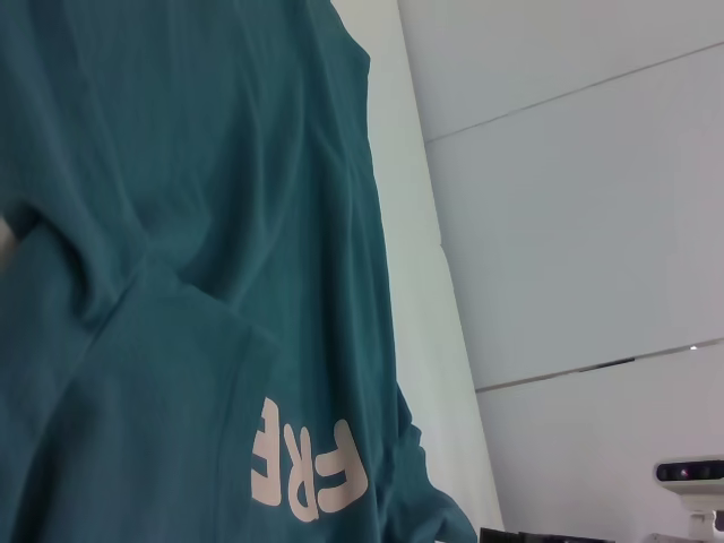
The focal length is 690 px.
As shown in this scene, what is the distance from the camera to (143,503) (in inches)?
9.05

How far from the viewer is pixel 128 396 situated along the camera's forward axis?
23.4 centimetres

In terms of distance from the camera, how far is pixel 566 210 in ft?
3.127

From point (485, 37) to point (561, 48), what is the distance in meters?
0.115

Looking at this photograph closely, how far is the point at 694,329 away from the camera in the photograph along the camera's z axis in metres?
0.866

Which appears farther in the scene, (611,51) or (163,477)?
(611,51)

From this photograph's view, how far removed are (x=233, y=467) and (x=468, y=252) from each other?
0.735 metres

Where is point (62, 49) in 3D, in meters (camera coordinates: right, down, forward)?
(-0.106, -0.083, 0.254)

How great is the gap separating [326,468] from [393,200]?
40.1cm

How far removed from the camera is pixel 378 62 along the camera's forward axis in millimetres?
861

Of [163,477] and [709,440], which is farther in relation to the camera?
[709,440]

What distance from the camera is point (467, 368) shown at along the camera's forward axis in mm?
912

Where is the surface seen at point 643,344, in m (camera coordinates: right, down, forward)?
(0.366, 0.087, 0.882)

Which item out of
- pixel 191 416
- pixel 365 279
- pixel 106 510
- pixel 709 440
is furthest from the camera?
pixel 709 440

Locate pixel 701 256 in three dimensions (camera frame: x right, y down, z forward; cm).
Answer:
(43.9, -2.5, 88.1)

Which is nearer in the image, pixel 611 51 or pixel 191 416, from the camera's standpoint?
pixel 191 416

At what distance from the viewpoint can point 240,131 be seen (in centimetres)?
40.3

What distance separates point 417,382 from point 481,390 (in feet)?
1.038

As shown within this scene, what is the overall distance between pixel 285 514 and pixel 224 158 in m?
0.189

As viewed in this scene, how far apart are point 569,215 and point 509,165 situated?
0.375ft

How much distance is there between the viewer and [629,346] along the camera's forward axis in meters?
0.886

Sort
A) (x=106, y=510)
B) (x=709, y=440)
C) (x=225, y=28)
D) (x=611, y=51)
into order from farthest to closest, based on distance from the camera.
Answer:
(x=611, y=51)
(x=709, y=440)
(x=225, y=28)
(x=106, y=510)

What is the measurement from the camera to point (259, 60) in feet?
1.532
